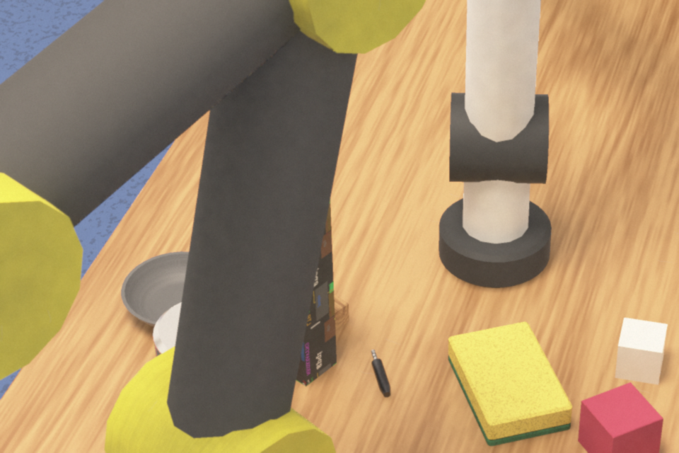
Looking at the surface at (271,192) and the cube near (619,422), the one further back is the cube near (619,422).
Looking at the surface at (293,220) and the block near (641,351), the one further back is the block near (641,351).
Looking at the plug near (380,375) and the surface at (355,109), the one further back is the surface at (355,109).
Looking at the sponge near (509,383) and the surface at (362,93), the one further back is the surface at (362,93).
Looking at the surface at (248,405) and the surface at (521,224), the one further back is the surface at (521,224).
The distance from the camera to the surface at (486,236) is 1.40 meters.
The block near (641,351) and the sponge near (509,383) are 0.11 meters apart.
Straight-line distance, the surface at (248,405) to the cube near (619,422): 0.33 meters.
